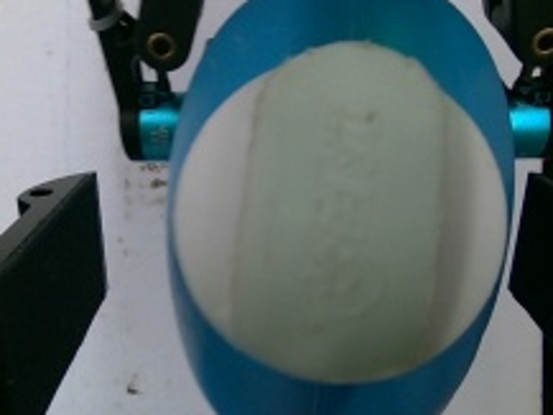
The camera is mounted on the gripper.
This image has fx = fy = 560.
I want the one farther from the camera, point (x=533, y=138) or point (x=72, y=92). point (x=72, y=92)
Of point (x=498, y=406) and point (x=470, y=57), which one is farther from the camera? point (x=498, y=406)
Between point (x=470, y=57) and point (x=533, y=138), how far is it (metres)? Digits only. 0.033
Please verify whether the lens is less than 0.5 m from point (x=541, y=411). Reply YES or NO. YES
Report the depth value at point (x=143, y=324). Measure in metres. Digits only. 0.358
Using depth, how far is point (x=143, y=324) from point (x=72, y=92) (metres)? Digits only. 0.158
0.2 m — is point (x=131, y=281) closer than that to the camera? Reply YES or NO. NO
